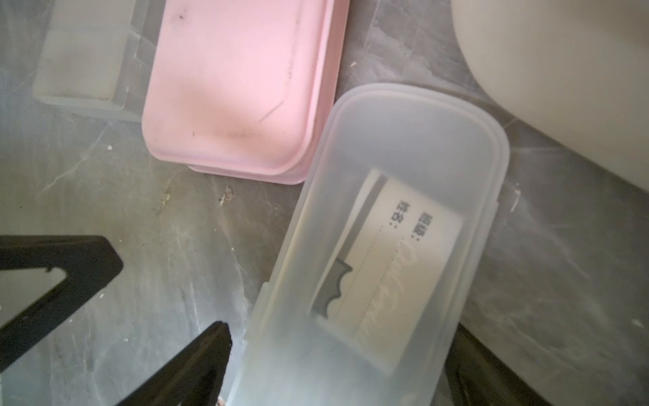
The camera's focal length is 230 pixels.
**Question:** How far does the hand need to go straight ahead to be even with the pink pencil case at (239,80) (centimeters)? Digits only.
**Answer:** 5.3

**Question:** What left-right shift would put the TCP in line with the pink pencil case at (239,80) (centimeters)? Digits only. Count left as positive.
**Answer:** 4.2

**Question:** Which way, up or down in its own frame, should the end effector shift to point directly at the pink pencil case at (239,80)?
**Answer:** up

